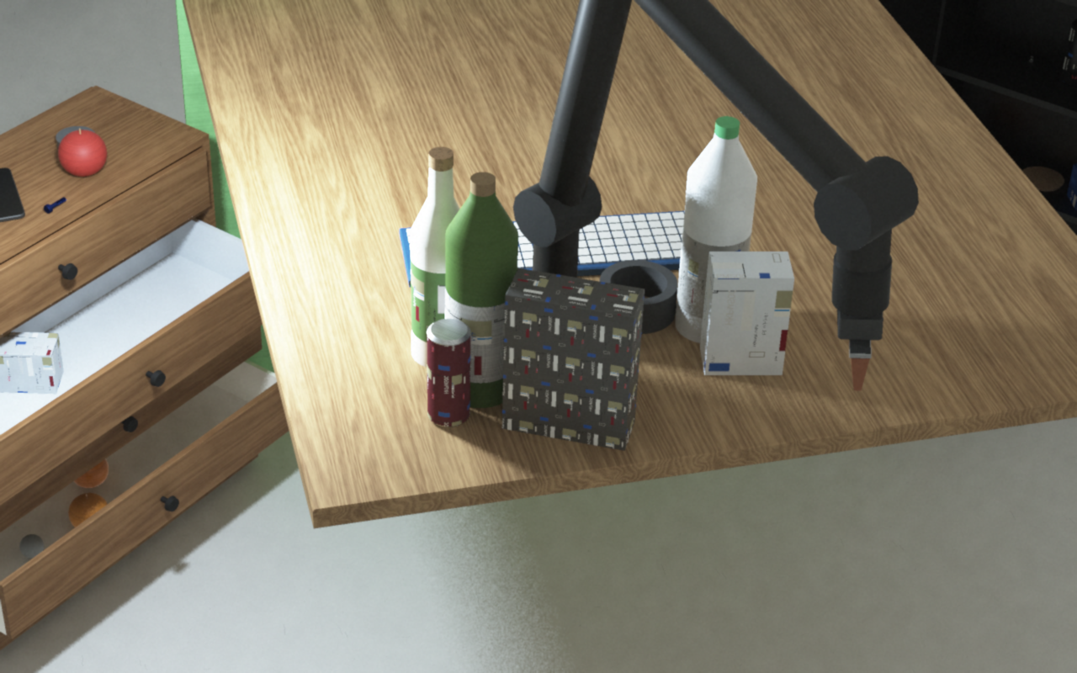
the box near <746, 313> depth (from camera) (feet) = 8.4
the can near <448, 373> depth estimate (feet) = 8.0
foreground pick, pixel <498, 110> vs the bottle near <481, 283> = bottle near <481, 283>
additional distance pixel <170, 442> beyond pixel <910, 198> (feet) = 4.9
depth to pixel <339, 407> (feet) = 8.3
